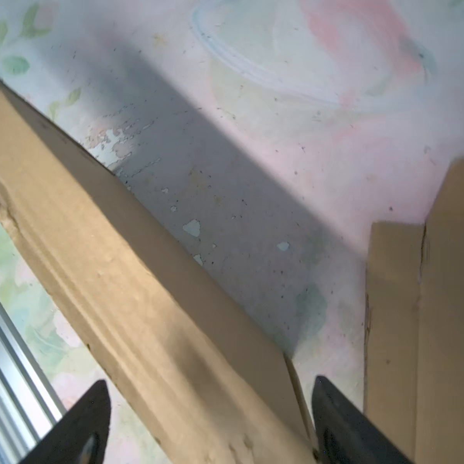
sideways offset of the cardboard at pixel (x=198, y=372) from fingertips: left 2 millimetres
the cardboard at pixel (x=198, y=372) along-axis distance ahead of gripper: 19 millimetres
